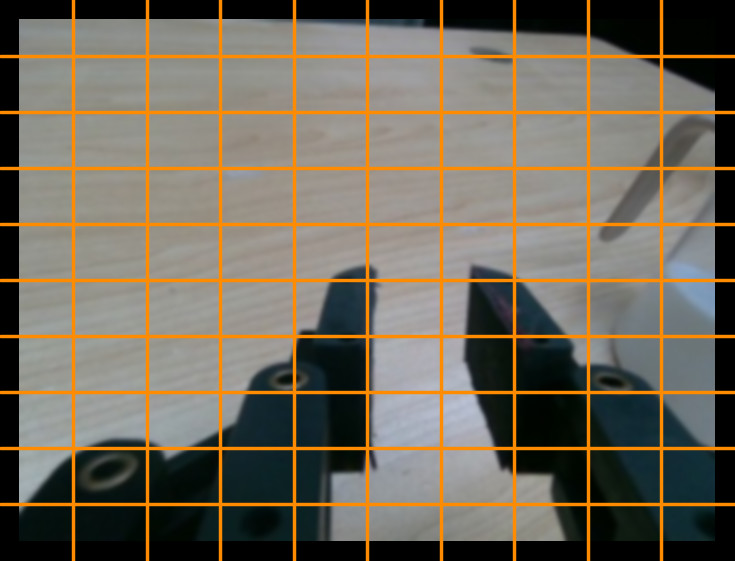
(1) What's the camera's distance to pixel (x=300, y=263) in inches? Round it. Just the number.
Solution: 8
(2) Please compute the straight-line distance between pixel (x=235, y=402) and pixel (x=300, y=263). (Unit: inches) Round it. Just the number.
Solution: 3
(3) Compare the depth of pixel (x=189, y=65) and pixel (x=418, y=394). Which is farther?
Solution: pixel (x=189, y=65)
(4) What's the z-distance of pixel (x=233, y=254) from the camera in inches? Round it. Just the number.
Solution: 8
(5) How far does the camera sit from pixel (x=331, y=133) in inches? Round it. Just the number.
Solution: 12
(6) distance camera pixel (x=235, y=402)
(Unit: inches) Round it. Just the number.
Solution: 6
